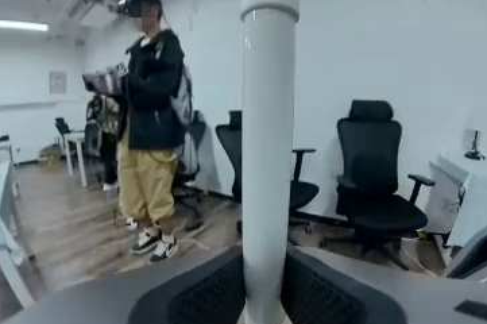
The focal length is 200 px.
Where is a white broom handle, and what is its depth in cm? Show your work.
Pixel: (267, 143)
Endpoints: (243, 133), (292, 133)
Apparent size = 292 - 243 = 49 px
Actual size ≈ 1.8 cm
Depth = focal length * actual size / apparent size = 200 * 1.8 / 49 = 7.3 cm
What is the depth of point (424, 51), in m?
1.243
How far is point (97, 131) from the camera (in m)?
2.347
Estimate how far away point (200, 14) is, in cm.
218.3
